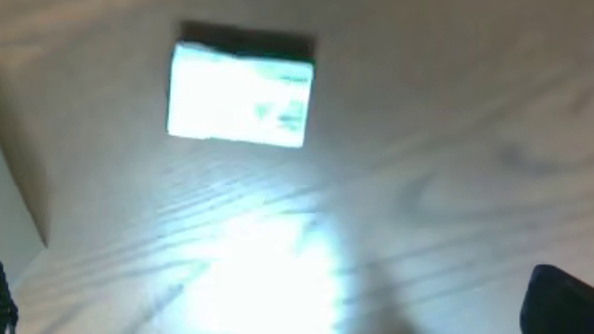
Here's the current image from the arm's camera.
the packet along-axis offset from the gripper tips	228 mm
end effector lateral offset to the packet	Left 13 mm
